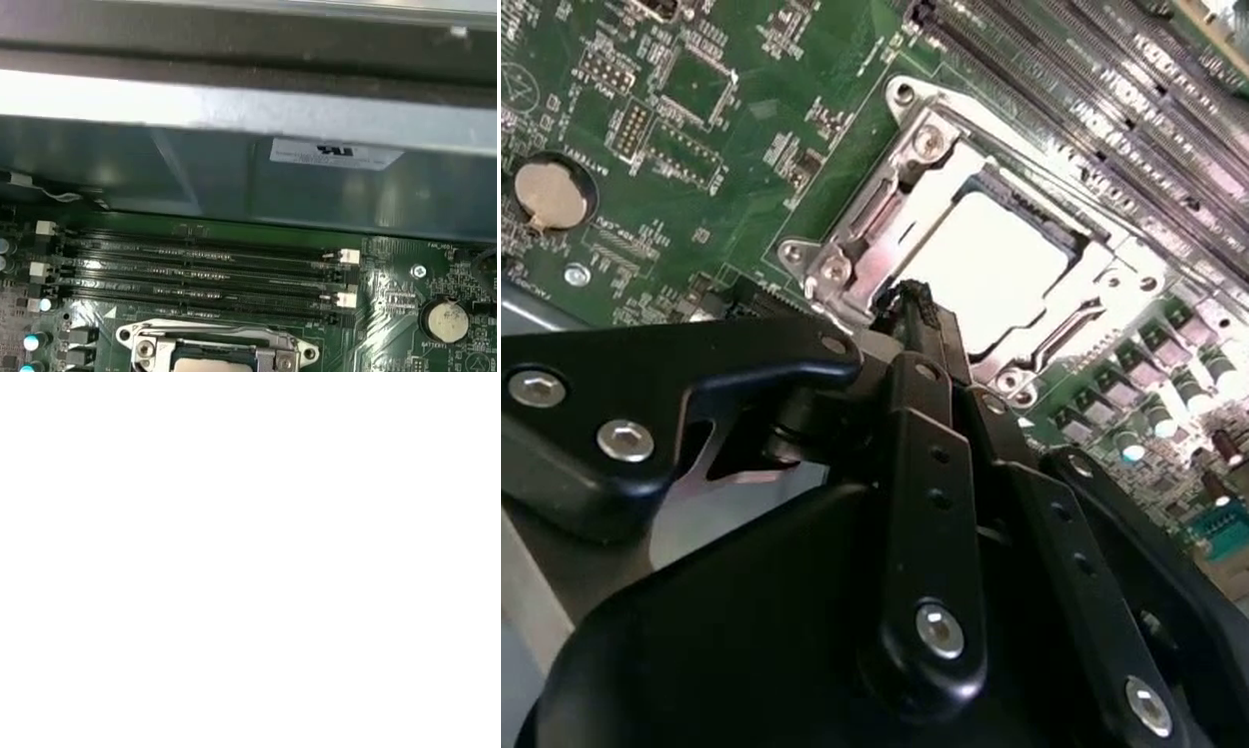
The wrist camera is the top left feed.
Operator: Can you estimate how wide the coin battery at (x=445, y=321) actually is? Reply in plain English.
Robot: The real width of the coin battery at (x=445, y=321) is roughly 2.3 centimeters.
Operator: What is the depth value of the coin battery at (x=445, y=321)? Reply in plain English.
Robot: The coin battery at (x=445, y=321) appears at a camera distance of 19.6 centimeters.
